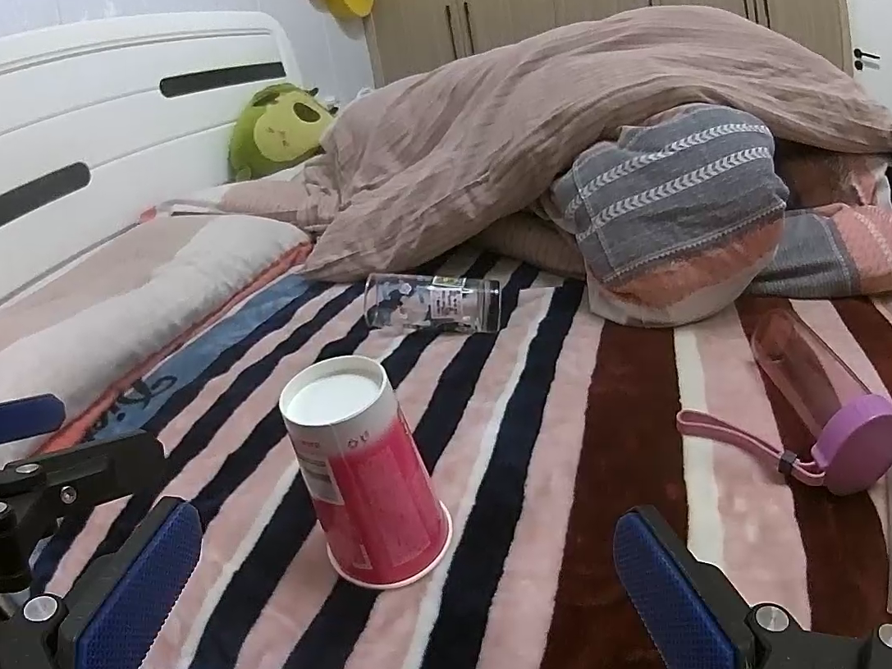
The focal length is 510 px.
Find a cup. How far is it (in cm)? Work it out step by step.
Position in the image: (382, 515)
Edges: (308, 491), (419, 454)
Size in pixels = √((419 − 308)² + (491 − 454)²) = 117 px
True size ≈ 6.2 cm
Depth = focal length × true size / size in pixels = 510 × 6.2 / 117 = 27.0 cm
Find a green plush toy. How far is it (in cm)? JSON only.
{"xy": [281, 123], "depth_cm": 120.1}
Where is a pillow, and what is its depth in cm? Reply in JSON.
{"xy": [674, 212], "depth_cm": 42.3}
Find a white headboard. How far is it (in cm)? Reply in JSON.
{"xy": [104, 119], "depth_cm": 86.3}
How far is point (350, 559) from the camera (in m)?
0.281
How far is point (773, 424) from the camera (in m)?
0.308
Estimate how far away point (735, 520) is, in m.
0.252
